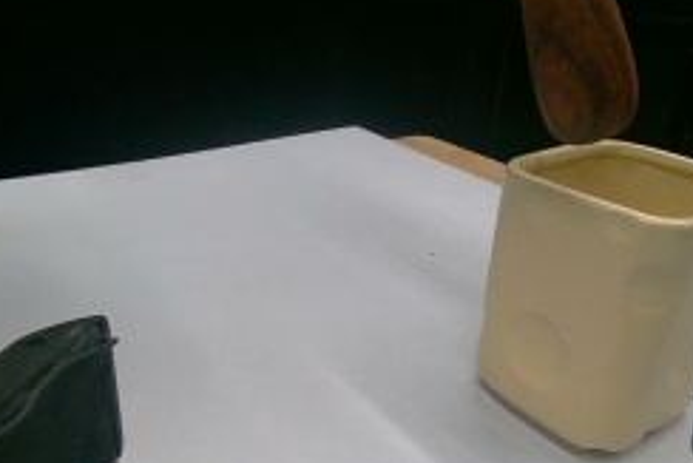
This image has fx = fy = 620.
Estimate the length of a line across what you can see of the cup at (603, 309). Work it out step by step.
Real size: about 13.3 cm
Opposite edges: (567, 437), (650, 148)
Apparent size = sqrt((650 - 567)^2 + (437 - 148)^2) = 301 px
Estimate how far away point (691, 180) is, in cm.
26.0
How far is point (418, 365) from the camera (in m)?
0.32
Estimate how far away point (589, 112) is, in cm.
19.9
